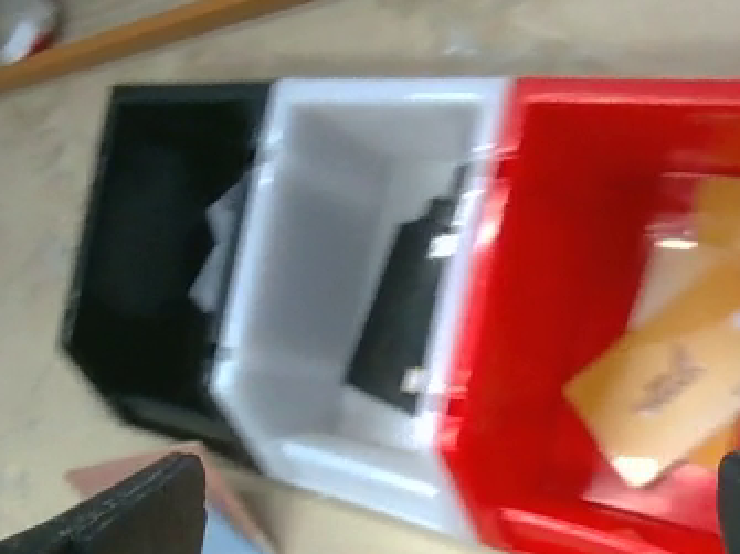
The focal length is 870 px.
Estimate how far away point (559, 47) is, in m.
0.40
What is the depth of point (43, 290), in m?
0.59
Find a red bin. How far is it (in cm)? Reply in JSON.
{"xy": [518, 279], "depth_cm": 33.2}
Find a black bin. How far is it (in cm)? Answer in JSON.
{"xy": [142, 279], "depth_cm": 47.7}
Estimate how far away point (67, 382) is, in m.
0.57
